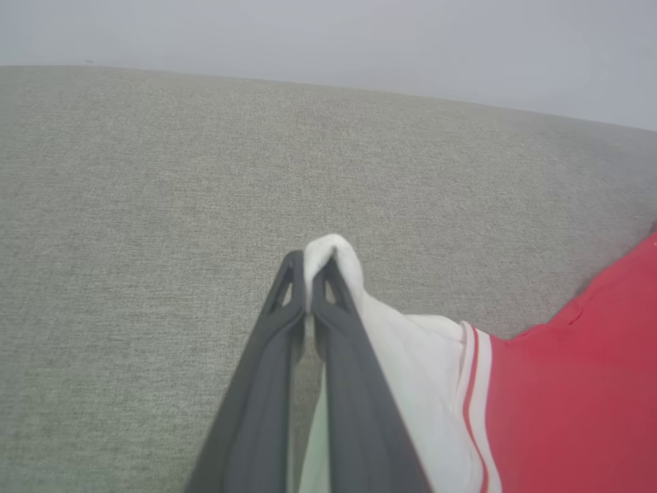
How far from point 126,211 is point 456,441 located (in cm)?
22.7

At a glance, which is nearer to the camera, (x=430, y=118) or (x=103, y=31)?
(x=430, y=118)

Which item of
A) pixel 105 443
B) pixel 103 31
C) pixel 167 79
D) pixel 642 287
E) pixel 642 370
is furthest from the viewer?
pixel 103 31

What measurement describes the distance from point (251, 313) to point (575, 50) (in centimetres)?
68.4

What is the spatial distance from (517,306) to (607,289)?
7.3 cm

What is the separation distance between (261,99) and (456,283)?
26.0cm

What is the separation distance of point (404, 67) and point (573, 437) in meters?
0.537

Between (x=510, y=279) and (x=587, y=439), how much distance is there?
0.097 metres

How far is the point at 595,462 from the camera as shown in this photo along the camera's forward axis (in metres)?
0.156

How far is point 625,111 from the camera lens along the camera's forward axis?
0.637 m

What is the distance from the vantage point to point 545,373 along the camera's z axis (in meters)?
0.180

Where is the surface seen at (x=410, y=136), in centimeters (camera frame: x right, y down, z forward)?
(8.0, -10.7, 32.4)

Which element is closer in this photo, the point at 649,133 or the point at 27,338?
the point at 27,338

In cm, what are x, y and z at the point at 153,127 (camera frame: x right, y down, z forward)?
(-14.8, -10.1, 27.6)

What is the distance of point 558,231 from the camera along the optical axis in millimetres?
263

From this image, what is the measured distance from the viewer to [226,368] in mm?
165

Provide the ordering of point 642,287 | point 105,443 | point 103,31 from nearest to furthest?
point 105,443 < point 642,287 < point 103,31

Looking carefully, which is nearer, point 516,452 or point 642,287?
point 516,452

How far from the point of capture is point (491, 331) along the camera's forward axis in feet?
0.656

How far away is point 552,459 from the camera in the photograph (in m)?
0.155

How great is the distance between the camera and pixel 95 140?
0.834ft

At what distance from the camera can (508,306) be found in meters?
0.212

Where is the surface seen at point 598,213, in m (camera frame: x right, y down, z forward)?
(0.237, -0.029, 0.288)
